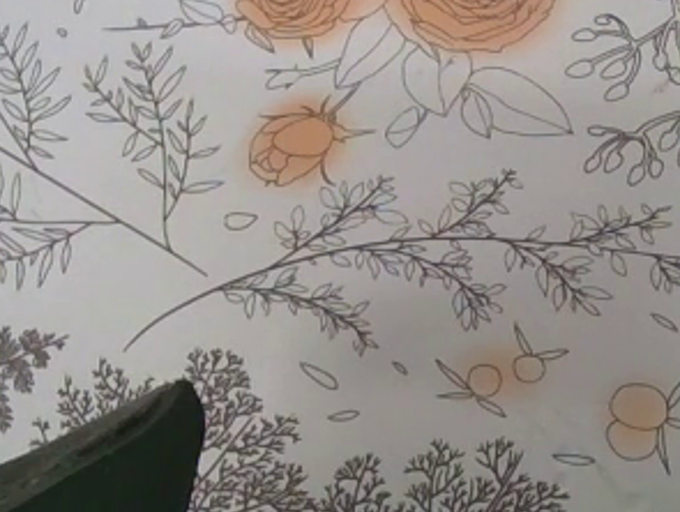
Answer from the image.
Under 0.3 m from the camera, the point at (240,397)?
yes

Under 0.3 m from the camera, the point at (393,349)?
yes

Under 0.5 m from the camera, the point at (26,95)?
yes

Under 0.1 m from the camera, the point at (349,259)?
no

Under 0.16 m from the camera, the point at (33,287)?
no

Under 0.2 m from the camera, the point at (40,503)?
yes

